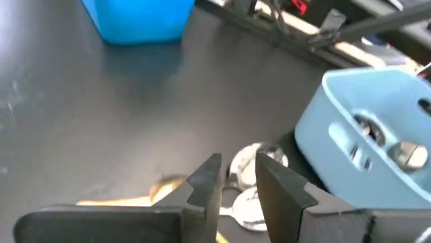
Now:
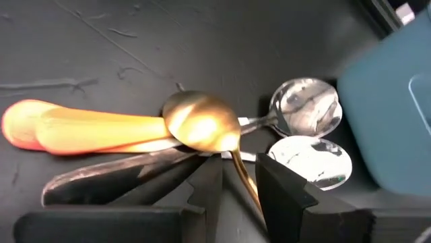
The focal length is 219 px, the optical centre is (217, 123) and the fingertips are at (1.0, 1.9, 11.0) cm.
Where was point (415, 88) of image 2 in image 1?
[332, 131]
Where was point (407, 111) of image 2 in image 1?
[335, 149]
